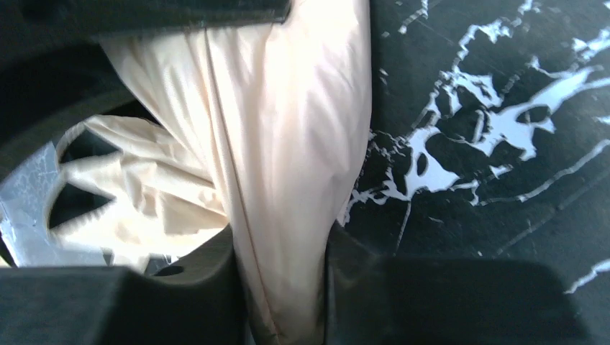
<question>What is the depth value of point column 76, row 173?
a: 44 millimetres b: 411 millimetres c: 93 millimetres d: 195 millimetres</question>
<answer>d</answer>
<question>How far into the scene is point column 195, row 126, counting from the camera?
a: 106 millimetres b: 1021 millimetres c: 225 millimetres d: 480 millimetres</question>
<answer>a</answer>
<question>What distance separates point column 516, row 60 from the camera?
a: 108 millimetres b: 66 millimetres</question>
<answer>a</answer>
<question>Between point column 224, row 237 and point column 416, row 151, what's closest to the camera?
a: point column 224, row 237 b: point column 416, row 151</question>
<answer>a</answer>
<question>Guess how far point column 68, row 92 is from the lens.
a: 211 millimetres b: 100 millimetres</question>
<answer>b</answer>
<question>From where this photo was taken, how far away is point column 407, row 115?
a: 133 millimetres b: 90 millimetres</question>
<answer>a</answer>
